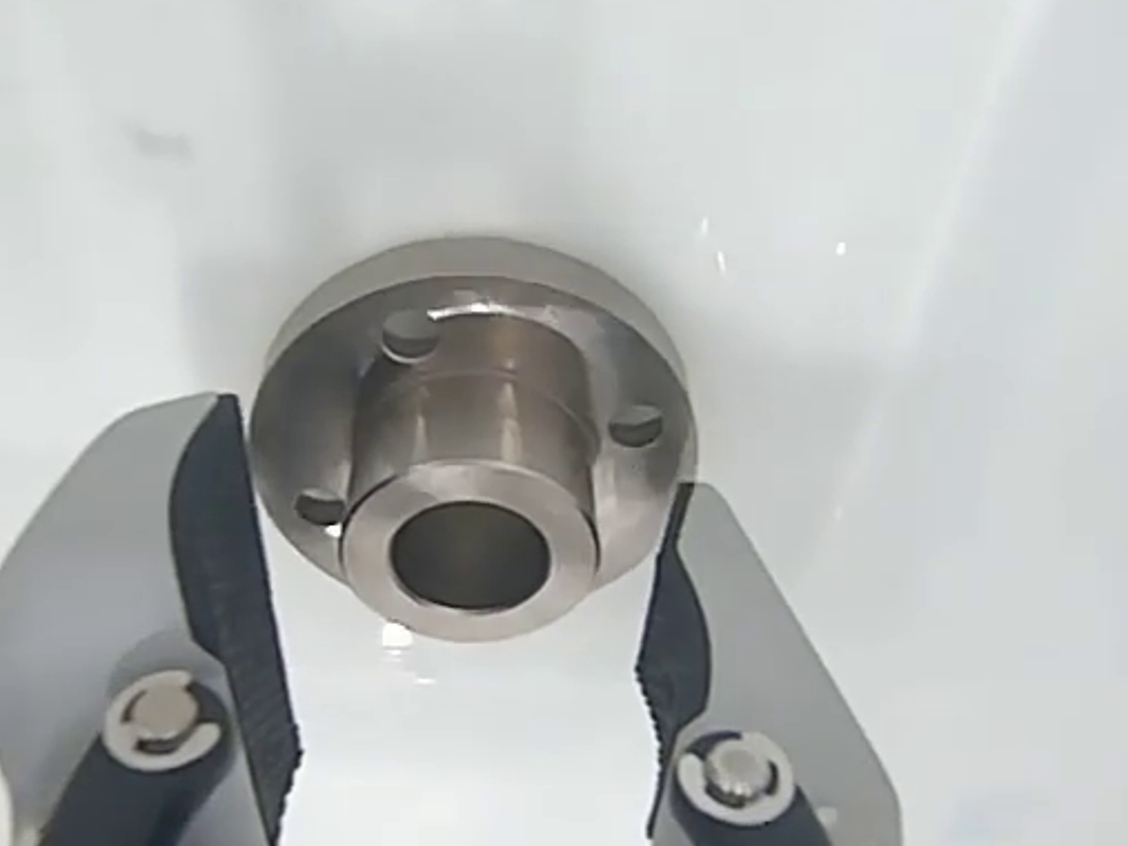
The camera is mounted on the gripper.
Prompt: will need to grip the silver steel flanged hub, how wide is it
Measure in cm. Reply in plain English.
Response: I'd say 5.2cm.

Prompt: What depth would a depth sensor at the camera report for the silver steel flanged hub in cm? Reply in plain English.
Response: I'd estimate 12.1cm.

